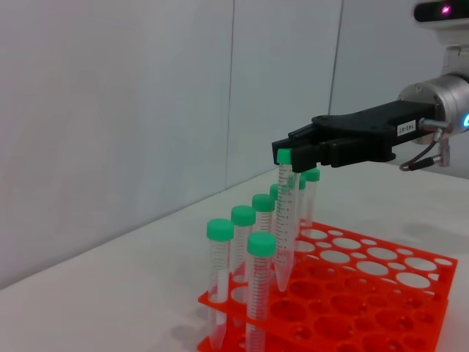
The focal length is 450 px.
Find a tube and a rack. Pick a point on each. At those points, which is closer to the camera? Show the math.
Tube: at (283, 221), depth ≈ 38.2 cm
Rack: at (445, 266), depth ≈ 43.0 cm
Compare the depths: 38.2 < 43.0
Closer: tube
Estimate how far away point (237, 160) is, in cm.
75.4
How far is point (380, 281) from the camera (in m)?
0.403
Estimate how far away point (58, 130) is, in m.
0.471
